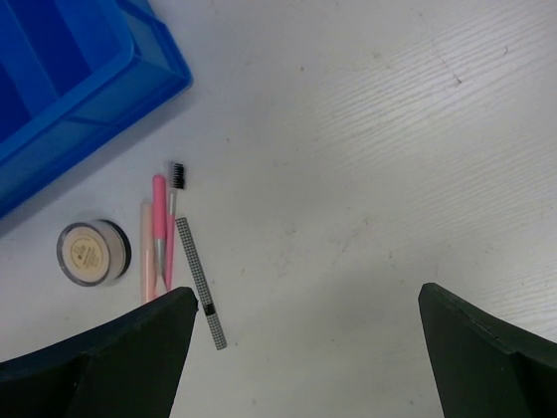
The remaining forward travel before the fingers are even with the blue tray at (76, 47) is 0.276 m.
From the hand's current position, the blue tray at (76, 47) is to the left.
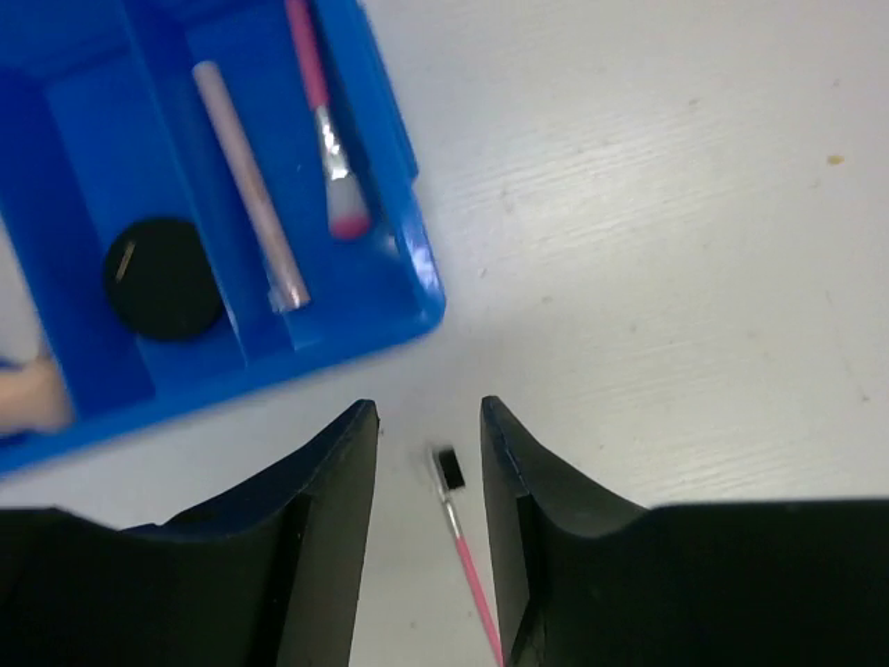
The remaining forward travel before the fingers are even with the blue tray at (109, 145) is 0.179 m.
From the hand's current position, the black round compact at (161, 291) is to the left.
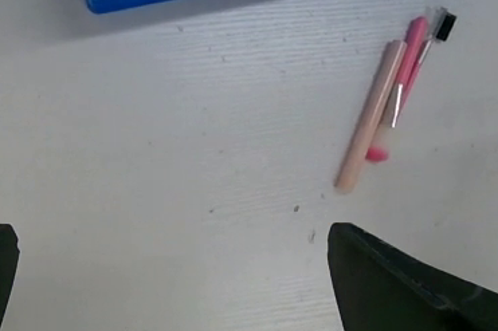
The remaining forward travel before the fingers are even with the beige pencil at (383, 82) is 0.245 m.
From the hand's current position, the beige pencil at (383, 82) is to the right.
